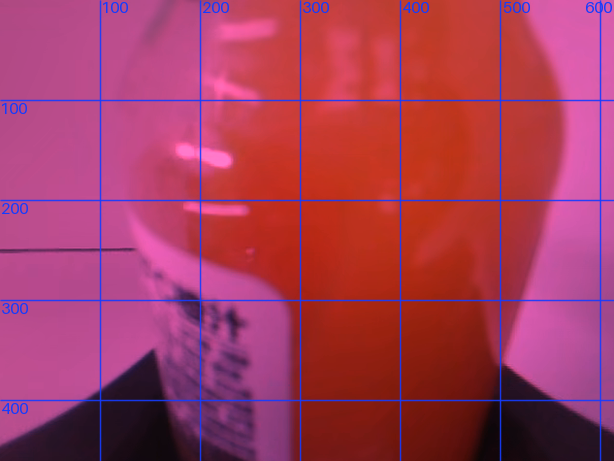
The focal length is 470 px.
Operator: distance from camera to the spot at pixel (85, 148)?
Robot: Approximately 32.6 cm
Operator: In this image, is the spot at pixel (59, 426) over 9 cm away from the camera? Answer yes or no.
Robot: No
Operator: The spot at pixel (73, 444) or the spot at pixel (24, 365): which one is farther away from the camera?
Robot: The spot at pixel (24, 365)
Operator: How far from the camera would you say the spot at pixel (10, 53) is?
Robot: Approximately 29.0 cm
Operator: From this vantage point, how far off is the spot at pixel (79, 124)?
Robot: Approximately 32.0 cm
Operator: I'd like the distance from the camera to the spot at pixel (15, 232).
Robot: Approximately 32.4 cm
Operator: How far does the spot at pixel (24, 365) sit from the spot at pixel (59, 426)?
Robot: Approximately 31.0 cm
